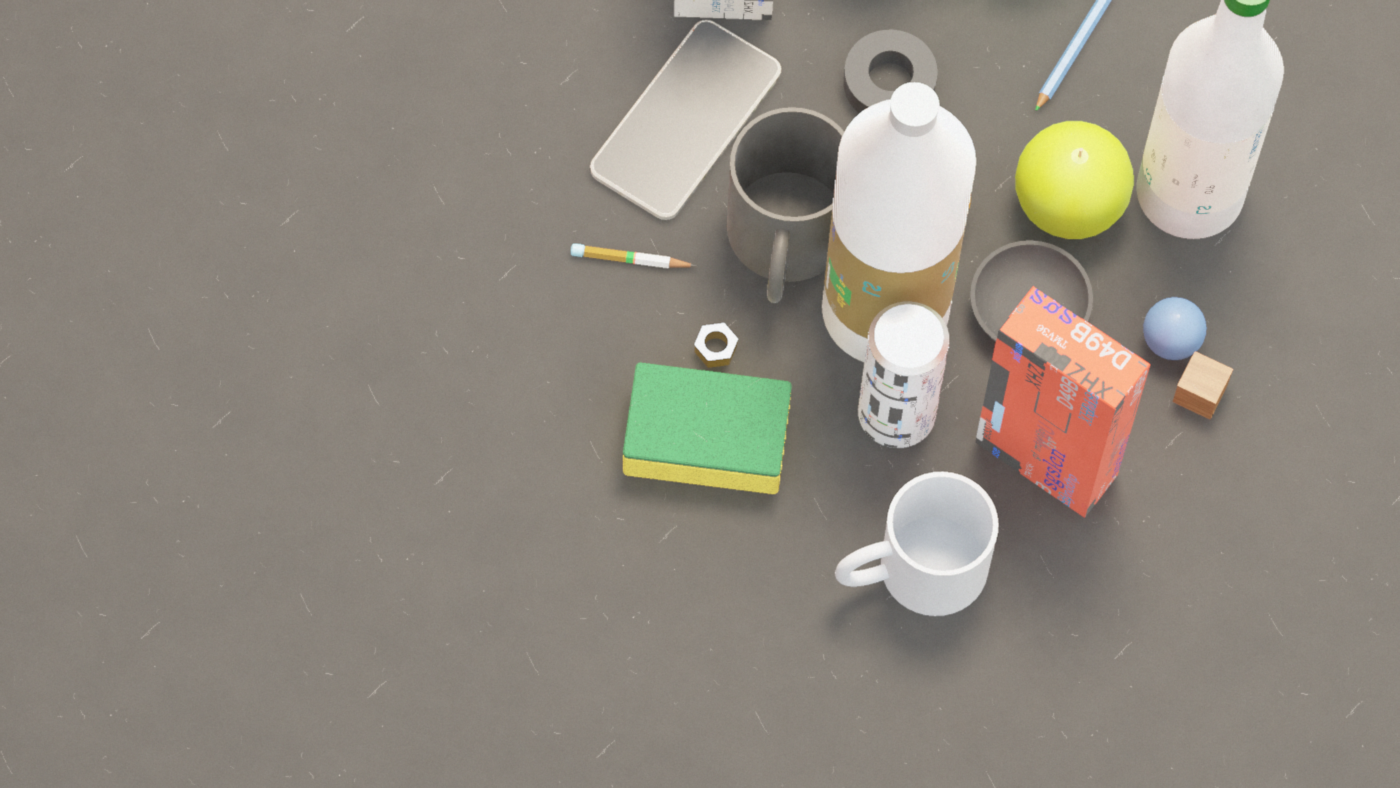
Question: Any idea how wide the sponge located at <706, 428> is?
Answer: About 0.3 feet, judging by the image.

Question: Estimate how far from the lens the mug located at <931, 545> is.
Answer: 9.3 feet from the camera.

